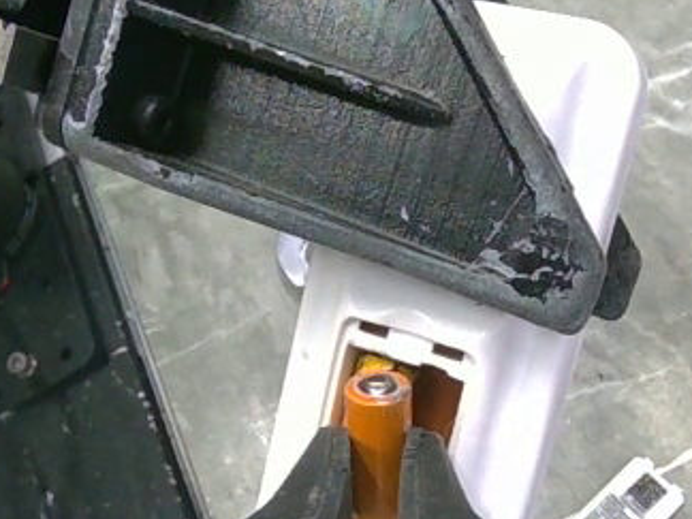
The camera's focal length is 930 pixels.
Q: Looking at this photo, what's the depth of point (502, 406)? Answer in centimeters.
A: 14.7 cm
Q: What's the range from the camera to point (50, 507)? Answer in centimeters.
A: 41.4 cm
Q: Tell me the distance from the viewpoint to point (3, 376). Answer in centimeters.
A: 44.2 cm
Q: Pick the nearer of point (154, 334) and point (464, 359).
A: Point (464, 359)
